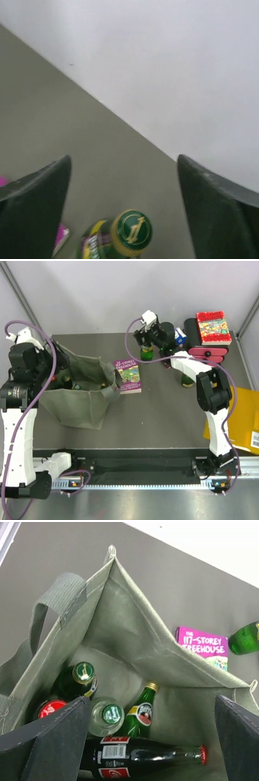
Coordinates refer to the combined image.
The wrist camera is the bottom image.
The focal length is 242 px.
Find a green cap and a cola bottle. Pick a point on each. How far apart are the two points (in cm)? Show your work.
Green cap: pixel (107, 714), depth ≈ 32.4 cm
Cola bottle: pixel (135, 759), depth ≈ 35.3 cm
Gap in the image plane ≈ 7.9 cm
Depth gap = 35.3 − 32.4 = 2.9 cm
Distance = √(gap in the image plane² + depth gap²) = √(7.9² + 2.9²) = 8.4 cm
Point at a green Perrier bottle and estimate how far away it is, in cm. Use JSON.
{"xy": [139, 714], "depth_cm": 45.2}
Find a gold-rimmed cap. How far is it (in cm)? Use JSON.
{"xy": [80, 679], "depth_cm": 30.6}
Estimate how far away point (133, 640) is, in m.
0.335
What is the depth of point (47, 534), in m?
0.528
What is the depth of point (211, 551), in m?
0.632
